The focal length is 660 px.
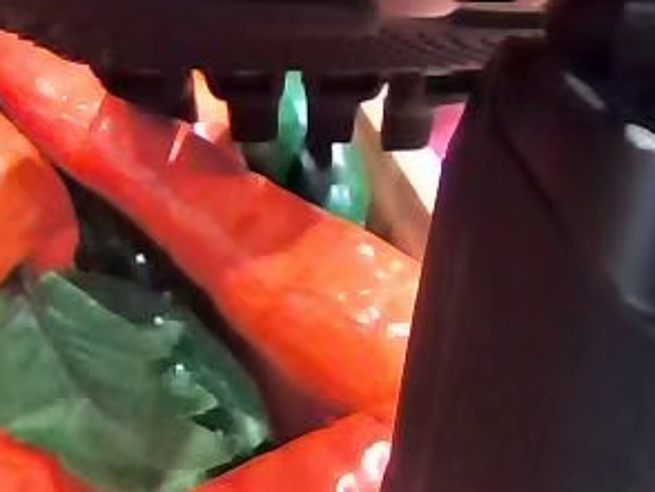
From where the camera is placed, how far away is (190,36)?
0.225 feet

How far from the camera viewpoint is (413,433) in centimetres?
7.3

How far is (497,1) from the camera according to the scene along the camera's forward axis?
61mm

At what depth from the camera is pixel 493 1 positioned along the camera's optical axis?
2.39 inches

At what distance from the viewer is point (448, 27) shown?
67 mm

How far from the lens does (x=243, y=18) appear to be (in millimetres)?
63

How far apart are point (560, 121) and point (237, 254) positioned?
0.293 ft

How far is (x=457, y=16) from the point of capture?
0.06 meters

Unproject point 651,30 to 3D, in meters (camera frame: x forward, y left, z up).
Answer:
(0.048, -0.023, 0.016)

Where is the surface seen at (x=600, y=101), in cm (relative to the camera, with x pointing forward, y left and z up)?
(4.7, -1.9, 1.0)

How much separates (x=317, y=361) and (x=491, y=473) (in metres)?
0.07

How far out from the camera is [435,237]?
0.223 ft

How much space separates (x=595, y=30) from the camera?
0.164ft

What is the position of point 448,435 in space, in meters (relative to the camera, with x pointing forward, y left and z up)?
(0.065, -0.011, -0.018)
